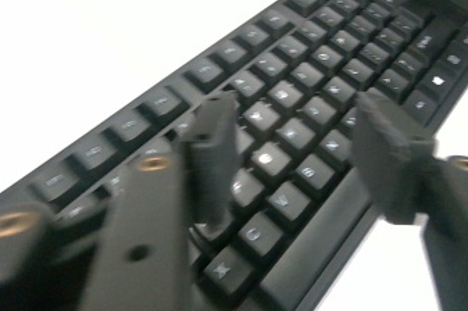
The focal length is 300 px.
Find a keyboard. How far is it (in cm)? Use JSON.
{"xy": [396, 38], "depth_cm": 18.7}
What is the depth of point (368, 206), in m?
0.140
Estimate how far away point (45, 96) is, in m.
0.168
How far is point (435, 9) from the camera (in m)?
0.209
